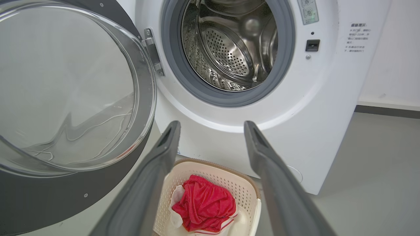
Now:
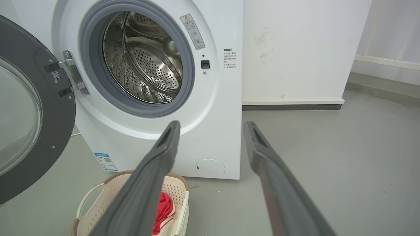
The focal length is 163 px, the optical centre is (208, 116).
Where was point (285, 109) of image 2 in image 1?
[381, 113]
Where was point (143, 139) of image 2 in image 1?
[214, 129]
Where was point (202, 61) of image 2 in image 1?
[308, 41]
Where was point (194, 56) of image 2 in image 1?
[298, 34]
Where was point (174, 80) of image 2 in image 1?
[243, 66]
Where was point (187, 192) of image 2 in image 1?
[259, 200]
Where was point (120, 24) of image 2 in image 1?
[196, 2]
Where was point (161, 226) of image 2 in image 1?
[223, 225]
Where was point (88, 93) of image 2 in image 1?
[163, 75]
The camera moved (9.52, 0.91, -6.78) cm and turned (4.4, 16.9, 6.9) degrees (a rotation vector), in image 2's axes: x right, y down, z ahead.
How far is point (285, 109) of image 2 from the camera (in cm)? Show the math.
Same point in image 1: (381, 113)
Lens distortion: too large to triangulate
Estimated depth ~ 111.3 cm
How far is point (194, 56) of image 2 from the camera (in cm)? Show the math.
Same point in image 1: (298, 34)
Lens distortion: small
Corrected for the turn = (298, 34) rotated by (-4.4, -16.9, -6.9) degrees = (233, 50)
Shift in x = 233 - 194 = 39 px
Pixels from centre = 233 - 208 = 25 px
Depth = (focal length * move right - pixels from centre * move ahead) / shift = (163 * 9.52 - 25 * (-6.78)) / 39 = (1551.76 - (-169.5)) / 39 = 1721.26 / 39 = 44.1 cm
